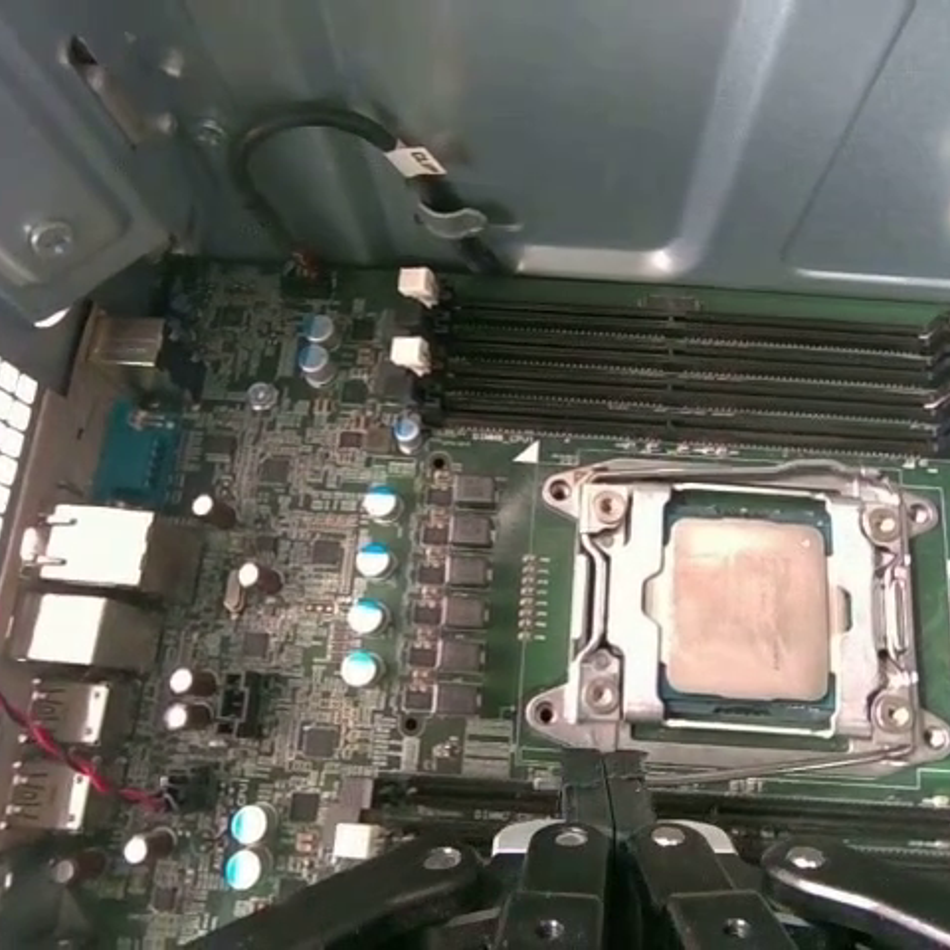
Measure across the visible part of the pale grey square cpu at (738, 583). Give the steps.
True size ≈ 4.3 cm
Edges: (738, 519), (738, 699)
Size in pixels = 699 - 519 = 180 px
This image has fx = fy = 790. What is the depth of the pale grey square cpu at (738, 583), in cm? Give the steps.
Depth = focal length × true size / size in pixels = 790 × 4.3 / 180 = 18.9 cm
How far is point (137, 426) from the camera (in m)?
0.20
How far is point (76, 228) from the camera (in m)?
0.15
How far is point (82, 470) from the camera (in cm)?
18.6
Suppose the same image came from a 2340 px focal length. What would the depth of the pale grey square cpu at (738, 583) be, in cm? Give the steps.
Depth = focal length × true size / size in pixels = 2340 × 4.3 / 180 = 55.9 cm
